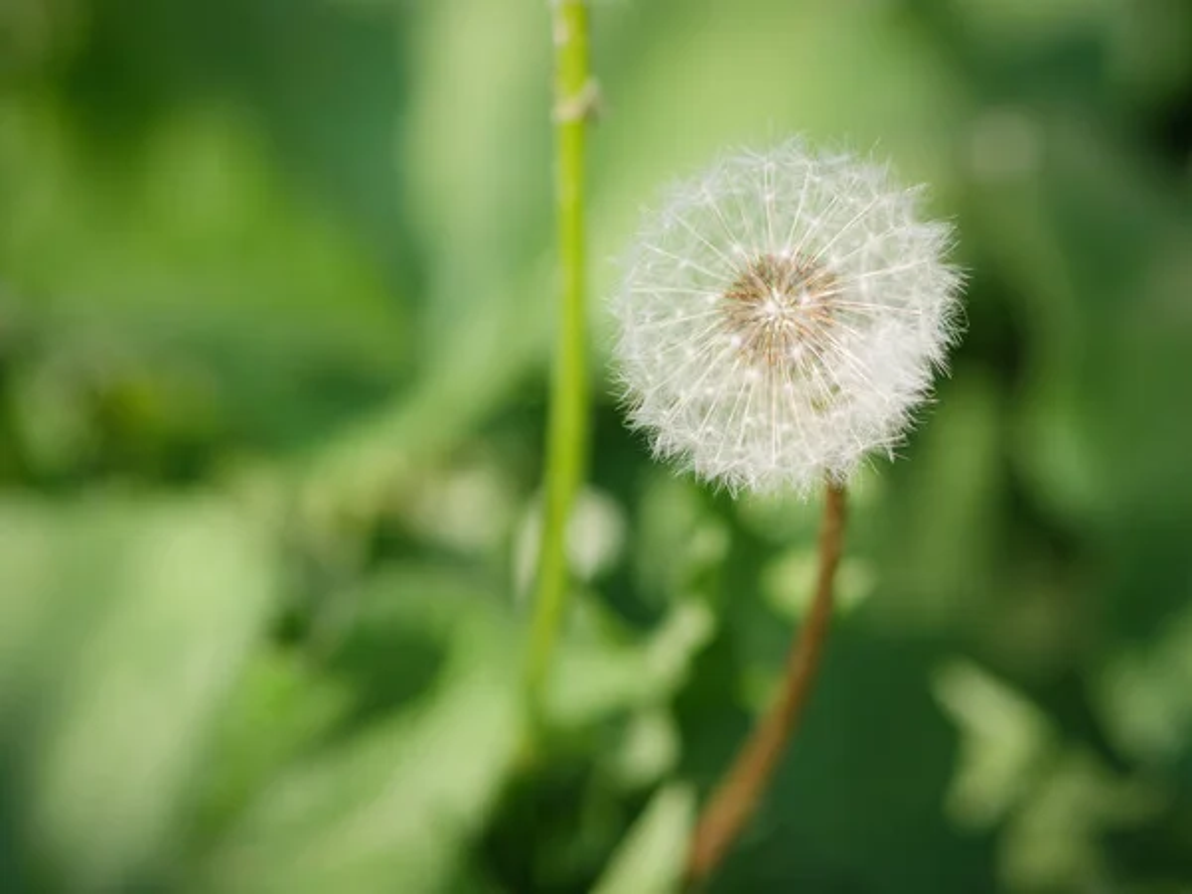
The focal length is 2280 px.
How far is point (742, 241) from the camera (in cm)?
27.2
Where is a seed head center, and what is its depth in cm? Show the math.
Position in the image: (779, 308)
Edge pixels: (749, 360), (809, 261)
Span in pixels = √((809 - 749)² + (360 - 261)²) = 116 px
True span ≈ 1.3 cm
Depth = focal length × true span / span in pixels = 2280 × 1.3 / 116 = 25.6 cm
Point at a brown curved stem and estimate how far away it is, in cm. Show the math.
Position in the image: (779, 716)
Edge pixels: (696, 883), (843, 489)
Span in pixels = √((843 - 696)² + (883 - 489)²) = 421 px
True span ≈ 5.9 cm
Depth = focal length × true span / span in pixels = 2280 × 5.9 / 421 = 32.0 cm
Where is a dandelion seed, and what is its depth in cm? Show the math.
Position in the image: (781, 316)
Edge pixels: (662, 455), (900, 189)
Span in pixels = √((900 - 662)² + (455 - 189)²) = 357 px
True span ≈ 4.2 cm
Depth = focal length × true span / span in pixels = 2280 × 4.2 / 357 = 26.8 cm
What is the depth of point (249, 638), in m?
0.382
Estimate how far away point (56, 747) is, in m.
0.380
